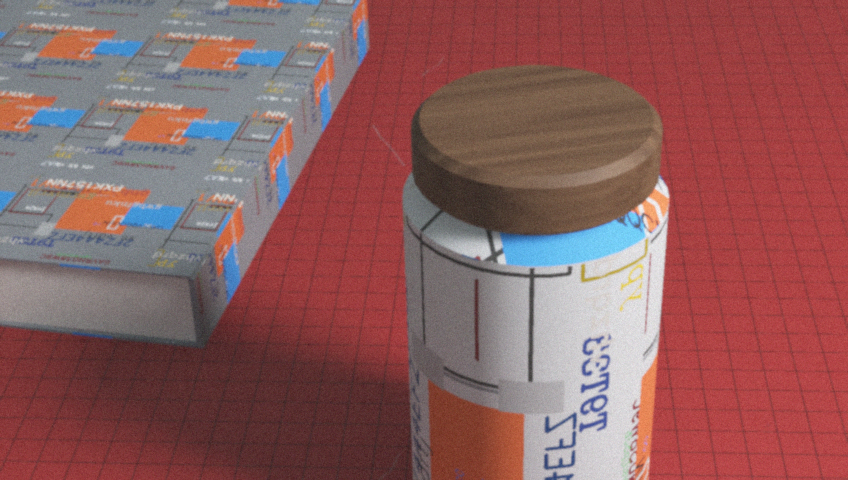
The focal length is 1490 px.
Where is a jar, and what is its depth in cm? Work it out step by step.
Location: (534, 276)
Endpoints: (405, 272), (662, 272)
Size in pixels = 662 - 405 = 257 px
True size: about 5.9 cm
Depth = focal length * true size / size in pixels = 1490 * 5.9 / 257 = 34.2 cm
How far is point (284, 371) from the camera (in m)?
0.452
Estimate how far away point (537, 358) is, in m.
0.335
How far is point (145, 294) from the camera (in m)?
0.458
